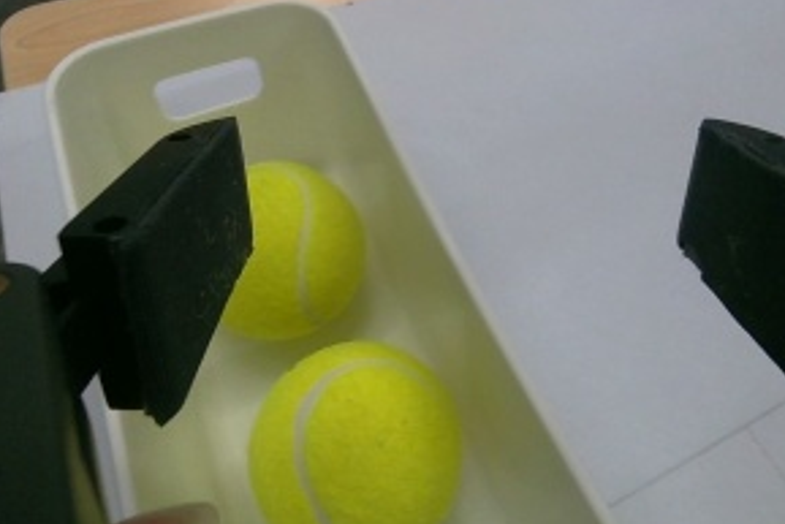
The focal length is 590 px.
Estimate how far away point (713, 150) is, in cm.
9.7
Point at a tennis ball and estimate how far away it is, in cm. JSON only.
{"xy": [354, 441], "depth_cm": 16.9}
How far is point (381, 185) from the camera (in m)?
0.21
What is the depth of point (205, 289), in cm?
8.9
